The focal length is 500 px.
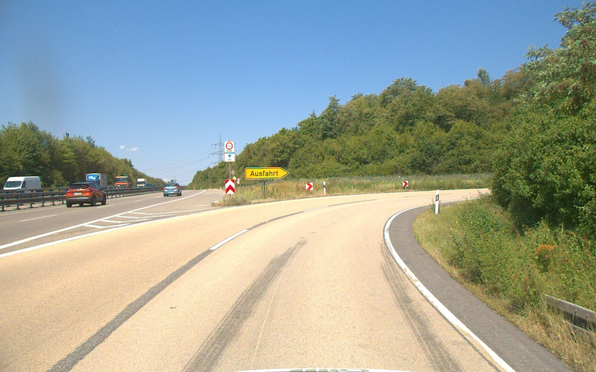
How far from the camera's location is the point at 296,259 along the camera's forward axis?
9378mm

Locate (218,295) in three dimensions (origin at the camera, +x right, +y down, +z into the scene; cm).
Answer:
(-108, 138, 641)

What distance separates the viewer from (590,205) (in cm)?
1000

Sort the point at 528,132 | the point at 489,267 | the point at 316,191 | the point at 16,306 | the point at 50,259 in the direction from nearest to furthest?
the point at 16,306, the point at 489,267, the point at 50,259, the point at 528,132, the point at 316,191

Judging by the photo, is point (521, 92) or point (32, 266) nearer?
point (32, 266)

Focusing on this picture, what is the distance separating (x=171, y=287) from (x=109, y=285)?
977mm

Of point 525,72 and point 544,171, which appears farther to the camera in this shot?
point 525,72

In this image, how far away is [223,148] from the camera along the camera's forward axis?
87.6 feet

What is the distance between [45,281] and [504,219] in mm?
12644

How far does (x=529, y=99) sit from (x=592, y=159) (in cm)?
791

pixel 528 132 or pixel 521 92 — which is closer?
pixel 528 132

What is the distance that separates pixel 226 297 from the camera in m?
6.32

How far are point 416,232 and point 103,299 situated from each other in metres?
9.73

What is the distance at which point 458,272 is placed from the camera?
8.27m

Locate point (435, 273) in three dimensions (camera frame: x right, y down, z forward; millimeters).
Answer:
(2202, 1445, 8341)

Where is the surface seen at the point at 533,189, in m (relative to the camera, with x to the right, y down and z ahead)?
(6.14, 0.16, 13.34)

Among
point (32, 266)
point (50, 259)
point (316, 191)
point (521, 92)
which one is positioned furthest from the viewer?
point (316, 191)

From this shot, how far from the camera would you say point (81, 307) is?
5.77m

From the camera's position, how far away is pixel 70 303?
601 cm

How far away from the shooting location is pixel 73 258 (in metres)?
9.16

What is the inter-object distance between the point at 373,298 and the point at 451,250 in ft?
12.3

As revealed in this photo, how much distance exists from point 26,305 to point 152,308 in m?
1.49

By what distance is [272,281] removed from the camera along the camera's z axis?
7.38 meters
